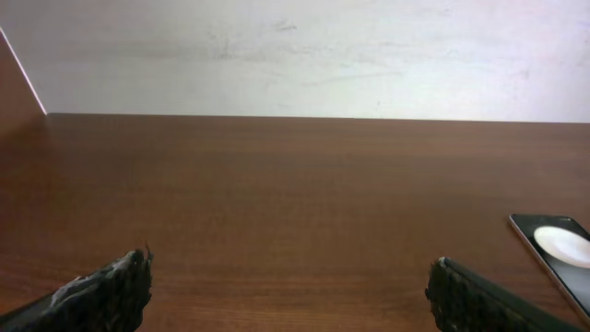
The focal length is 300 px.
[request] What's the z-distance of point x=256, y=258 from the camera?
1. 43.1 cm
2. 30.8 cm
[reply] 2. 30.8 cm
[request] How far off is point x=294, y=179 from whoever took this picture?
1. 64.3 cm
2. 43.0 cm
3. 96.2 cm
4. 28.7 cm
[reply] 2. 43.0 cm
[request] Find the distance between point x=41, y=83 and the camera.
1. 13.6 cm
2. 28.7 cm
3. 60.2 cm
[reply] 3. 60.2 cm
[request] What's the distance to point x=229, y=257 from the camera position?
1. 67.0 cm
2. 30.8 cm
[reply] 2. 30.8 cm
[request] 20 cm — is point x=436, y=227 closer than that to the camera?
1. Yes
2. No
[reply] 2. No
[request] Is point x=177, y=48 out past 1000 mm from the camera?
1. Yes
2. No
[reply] 2. No
